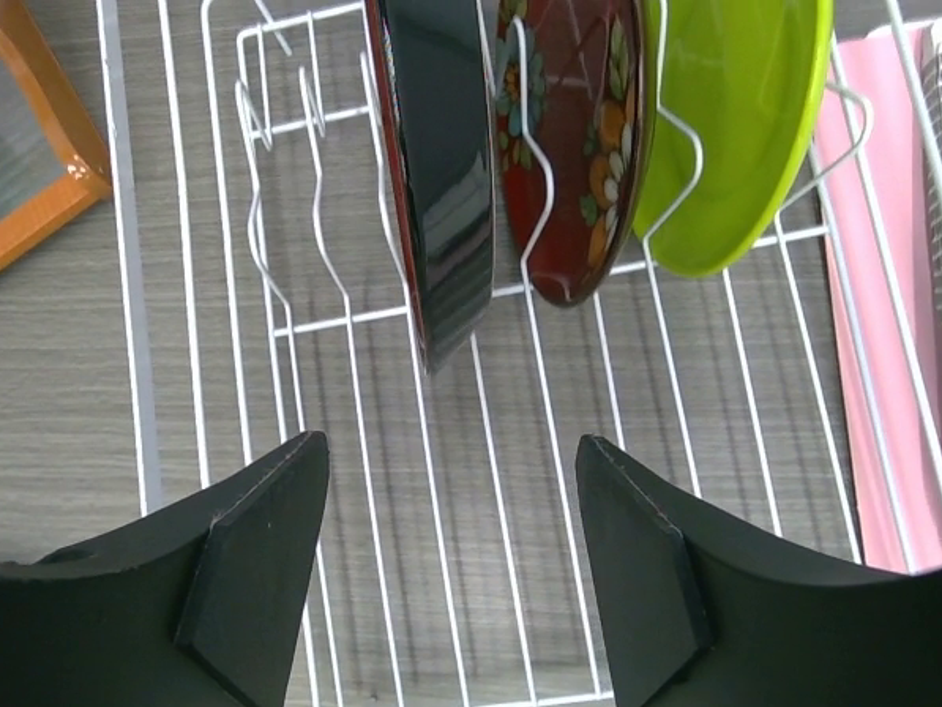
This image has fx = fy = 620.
**To push the green plate @ column 747, row 60 off the farther of the photo's left and right edges, which side of it do I poke, left or right?
A: left
B: right**
B

**If every pixel's y were replaced by height minus y, which side would the green plate @ column 747, row 60 land on, left or right?
A: left
B: right**
B

